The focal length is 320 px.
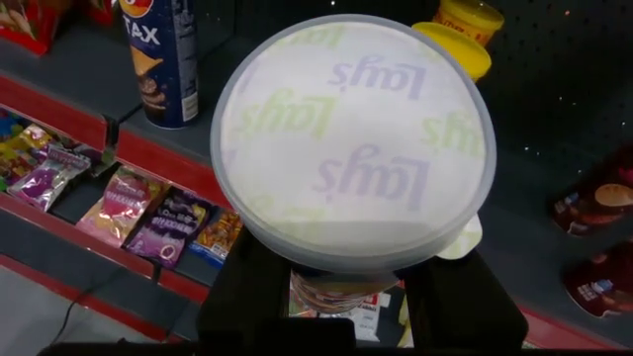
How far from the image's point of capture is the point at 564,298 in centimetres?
40.6

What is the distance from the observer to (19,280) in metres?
1.085

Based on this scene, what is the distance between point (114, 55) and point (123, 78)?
5.7 centimetres

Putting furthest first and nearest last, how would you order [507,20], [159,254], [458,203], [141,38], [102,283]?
[102,283], [159,254], [507,20], [141,38], [458,203]

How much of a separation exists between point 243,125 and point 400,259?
0.046m

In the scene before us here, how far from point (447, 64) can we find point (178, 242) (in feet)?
2.502

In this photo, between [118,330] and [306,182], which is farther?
[118,330]

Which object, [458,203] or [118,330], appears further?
[118,330]

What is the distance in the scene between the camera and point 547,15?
435 mm

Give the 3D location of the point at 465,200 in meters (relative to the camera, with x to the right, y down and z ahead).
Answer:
(0.032, 0.004, 0.070)

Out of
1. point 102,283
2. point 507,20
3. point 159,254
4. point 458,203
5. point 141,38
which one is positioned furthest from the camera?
point 102,283

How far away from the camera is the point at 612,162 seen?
42.4 cm

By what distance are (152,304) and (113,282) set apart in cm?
14.5

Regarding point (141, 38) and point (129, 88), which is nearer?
point (141, 38)

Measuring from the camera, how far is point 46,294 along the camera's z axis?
3.525 feet

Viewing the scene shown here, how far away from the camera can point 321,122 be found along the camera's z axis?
0.251ft

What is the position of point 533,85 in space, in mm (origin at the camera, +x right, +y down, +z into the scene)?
(337, -147, 502)

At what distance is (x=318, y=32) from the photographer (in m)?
0.088

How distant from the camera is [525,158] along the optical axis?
0.571 meters

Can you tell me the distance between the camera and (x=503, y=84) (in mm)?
516

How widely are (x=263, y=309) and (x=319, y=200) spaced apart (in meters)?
0.028

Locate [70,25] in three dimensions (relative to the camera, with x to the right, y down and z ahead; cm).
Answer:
(-37.9, -24.2, 50.4)

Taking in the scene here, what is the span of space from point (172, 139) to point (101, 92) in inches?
5.34
